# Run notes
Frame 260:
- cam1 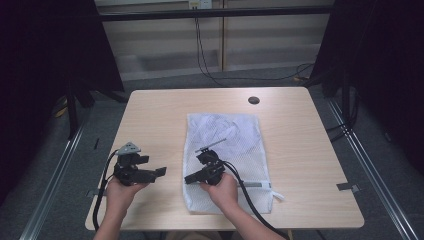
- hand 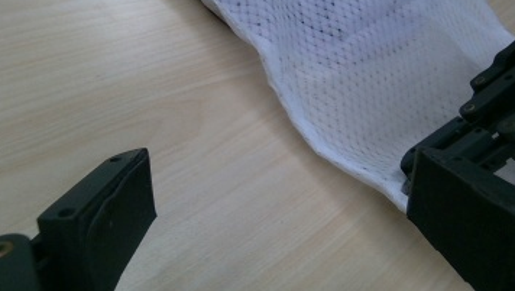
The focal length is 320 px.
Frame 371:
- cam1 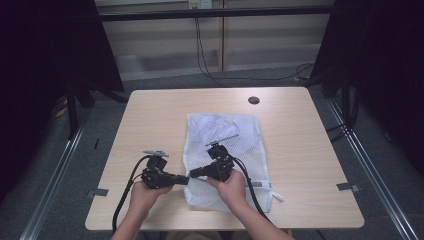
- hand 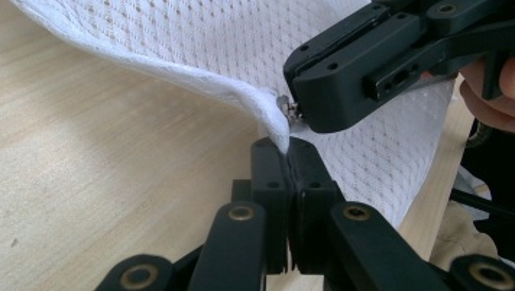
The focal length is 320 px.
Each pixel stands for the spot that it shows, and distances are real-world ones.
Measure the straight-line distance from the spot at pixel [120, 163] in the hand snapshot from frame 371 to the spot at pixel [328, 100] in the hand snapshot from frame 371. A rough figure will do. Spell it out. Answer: nine centimetres
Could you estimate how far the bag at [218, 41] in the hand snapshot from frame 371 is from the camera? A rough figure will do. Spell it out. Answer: seventeen centimetres
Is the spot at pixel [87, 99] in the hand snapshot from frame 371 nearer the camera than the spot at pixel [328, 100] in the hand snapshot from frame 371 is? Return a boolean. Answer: false
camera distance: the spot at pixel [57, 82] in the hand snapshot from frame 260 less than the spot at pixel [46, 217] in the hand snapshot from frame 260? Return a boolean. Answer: false
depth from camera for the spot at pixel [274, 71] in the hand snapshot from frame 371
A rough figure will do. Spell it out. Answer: eighteen centimetres
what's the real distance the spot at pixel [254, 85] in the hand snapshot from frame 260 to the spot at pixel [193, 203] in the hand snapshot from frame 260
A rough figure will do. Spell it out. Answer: nine centimetres
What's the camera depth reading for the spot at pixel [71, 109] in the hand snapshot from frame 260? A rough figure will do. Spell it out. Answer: eighteen centimetres
